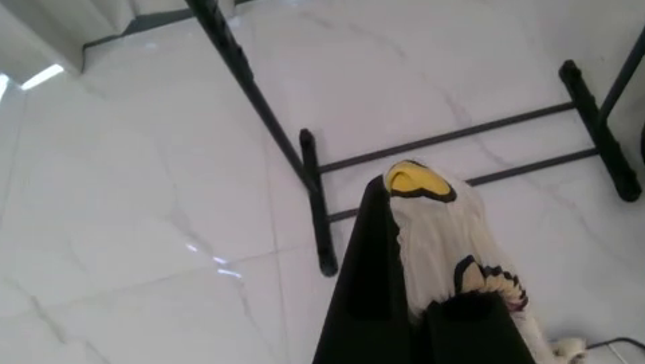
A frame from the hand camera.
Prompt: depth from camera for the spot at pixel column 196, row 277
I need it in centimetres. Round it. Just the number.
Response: 109

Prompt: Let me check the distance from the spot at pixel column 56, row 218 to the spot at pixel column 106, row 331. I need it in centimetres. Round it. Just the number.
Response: 39

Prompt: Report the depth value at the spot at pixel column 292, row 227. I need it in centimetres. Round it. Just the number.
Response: 110

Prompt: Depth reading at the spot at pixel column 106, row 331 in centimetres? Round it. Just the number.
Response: 108

